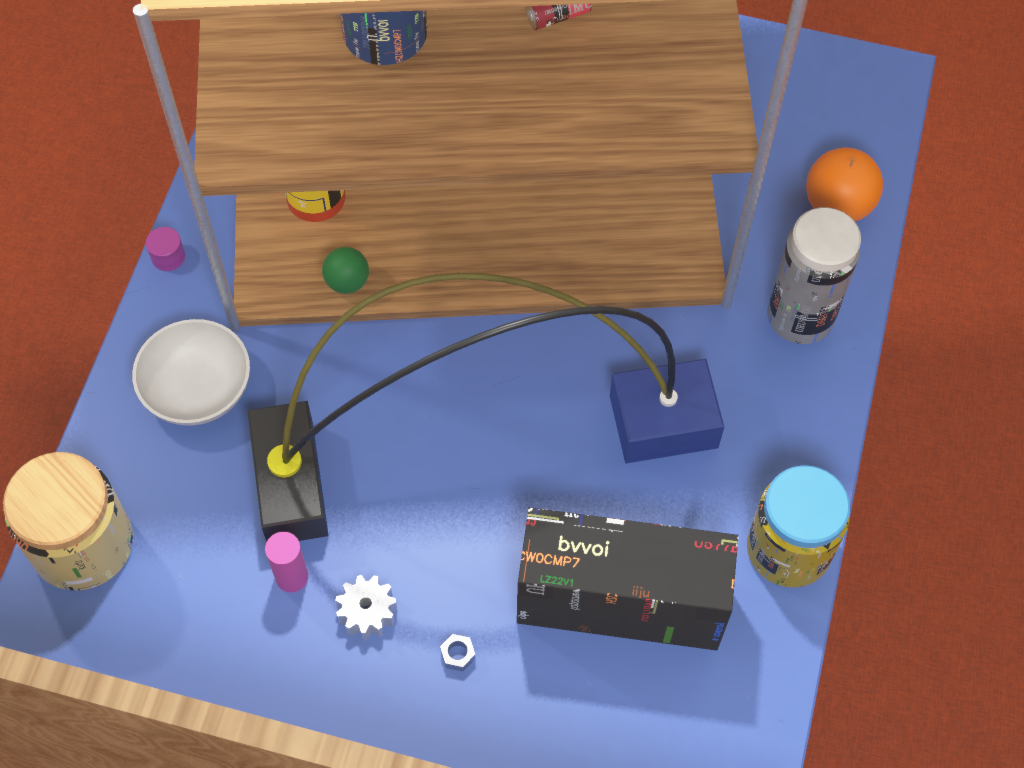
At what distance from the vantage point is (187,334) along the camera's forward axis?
4.888 feet

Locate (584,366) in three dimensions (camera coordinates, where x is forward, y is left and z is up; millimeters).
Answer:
(1498, -66, 16)

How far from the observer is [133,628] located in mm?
1384

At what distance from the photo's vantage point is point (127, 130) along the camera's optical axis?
2.60 meters

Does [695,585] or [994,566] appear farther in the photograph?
[994,566]

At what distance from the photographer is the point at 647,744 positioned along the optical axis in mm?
1341

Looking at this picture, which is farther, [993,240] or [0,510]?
[993,240]

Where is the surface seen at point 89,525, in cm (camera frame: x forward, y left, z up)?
(131.5, 33.7, -11.3)

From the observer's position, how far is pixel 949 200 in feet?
8.35

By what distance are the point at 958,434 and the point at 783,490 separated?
3.659 feet

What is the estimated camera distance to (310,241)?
60.73 inches

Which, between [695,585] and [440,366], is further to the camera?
[440,366]

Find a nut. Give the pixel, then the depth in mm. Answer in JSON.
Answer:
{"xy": [457, 642], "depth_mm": 1370}

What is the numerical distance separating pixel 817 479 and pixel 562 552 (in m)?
0.22

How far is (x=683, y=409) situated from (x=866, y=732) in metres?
0.92

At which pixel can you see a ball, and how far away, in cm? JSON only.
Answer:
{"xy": [345, 270], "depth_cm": 148.2}

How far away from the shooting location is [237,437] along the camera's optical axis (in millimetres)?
1464

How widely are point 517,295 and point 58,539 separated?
0.47 m

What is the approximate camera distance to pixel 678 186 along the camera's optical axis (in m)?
1.57
